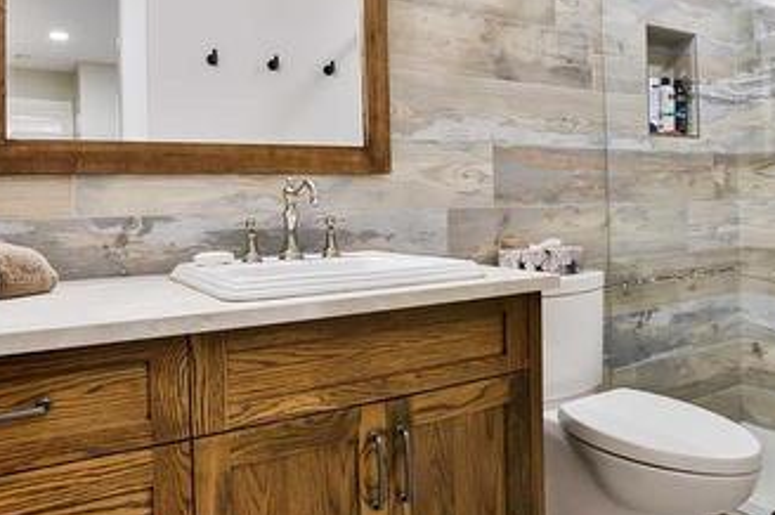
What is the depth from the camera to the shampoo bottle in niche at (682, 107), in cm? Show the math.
Edge pixels: (681, 78), (683, 135)
Physical size parallel to the image plane ≈ 20.1 cm
Size in the image = √((683 - 681)² + (135 - 78)²) = 57 px
Focal length ≈ 670 px
Depth = focal length · physical size / size in the image = 670 · 20.1 / 57 = 236.3 cm
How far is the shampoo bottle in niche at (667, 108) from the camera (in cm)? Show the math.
Edge pixels: (667, 77), (667, 133)
Physical size parallel to the image plane ≈ 19.5 cm
Size in the image = 133 - 77 = 56 px
Depth = focal length · physical size / size in the image = 670 · 19.5 / 56 = 233.3 cm
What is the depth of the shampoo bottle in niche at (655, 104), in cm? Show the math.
Edge pixels: (655, 76), (656, 133)
Physical size parallel to the image plane ≈ 19.5 cm
Size in the image = √((656 - 655)² + (133 - 76)²) = 57 px
Depth = focal length · physical size / size in the image = 670 · 19.5 / 57 = 229.2 cm
